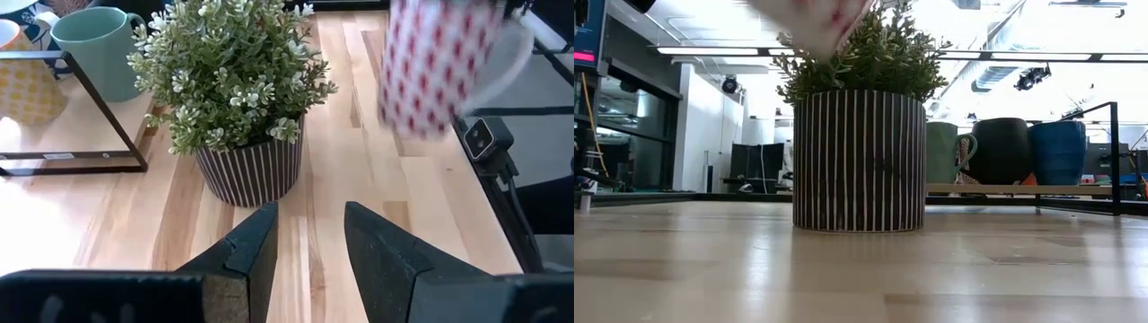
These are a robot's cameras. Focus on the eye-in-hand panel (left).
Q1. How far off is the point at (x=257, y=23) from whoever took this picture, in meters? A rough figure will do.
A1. 0.22

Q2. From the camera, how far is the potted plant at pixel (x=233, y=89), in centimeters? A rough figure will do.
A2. 22

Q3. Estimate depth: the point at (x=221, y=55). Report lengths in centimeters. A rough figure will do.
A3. 21

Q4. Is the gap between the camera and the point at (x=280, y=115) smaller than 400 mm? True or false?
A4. true

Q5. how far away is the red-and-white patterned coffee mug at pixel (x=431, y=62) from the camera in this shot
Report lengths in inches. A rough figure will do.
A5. 9

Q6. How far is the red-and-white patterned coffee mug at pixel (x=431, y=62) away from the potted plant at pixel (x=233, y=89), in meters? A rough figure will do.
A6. 0.15

